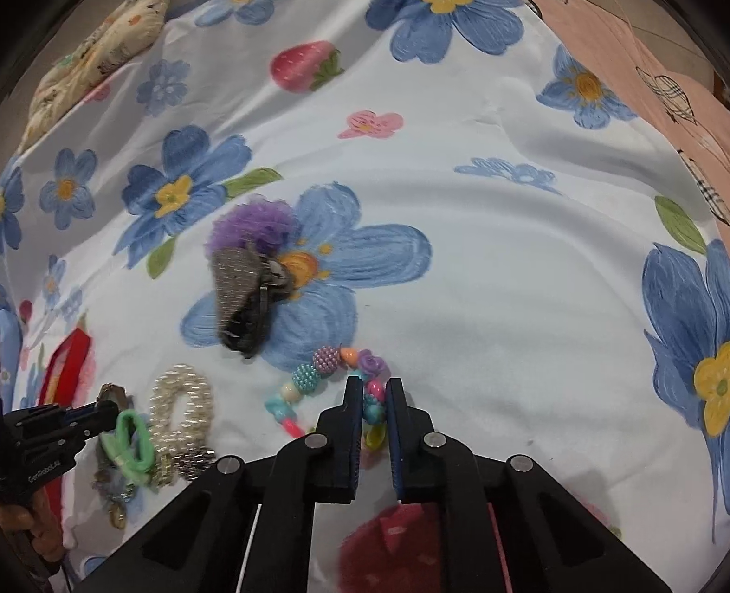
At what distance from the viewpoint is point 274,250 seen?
20.9cm

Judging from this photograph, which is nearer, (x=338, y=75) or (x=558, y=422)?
(x=558, y=422)

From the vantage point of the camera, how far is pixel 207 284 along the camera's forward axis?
0.218 metres

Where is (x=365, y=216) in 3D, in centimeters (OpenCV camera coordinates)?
(0.0, -6.0, 21.0)

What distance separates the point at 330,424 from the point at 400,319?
0.228 feet

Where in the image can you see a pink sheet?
[667, 85]

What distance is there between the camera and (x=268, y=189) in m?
0.282

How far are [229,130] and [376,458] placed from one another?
47.8 cm

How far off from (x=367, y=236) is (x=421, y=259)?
1.80 inches

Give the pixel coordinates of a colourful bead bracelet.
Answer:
[317, 369]

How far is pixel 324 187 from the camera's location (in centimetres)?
24.0

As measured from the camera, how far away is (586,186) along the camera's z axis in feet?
0.610

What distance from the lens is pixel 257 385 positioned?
0.464 feet

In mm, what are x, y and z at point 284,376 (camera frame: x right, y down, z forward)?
(-42, 41, 140)

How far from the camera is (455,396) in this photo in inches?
4.53

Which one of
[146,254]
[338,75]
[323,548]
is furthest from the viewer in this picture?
[338,75]

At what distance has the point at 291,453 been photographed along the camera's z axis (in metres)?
0.070

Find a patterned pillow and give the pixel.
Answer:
[95,53]

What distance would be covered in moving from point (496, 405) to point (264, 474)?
96mm

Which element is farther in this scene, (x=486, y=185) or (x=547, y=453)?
(x=486, y=185)
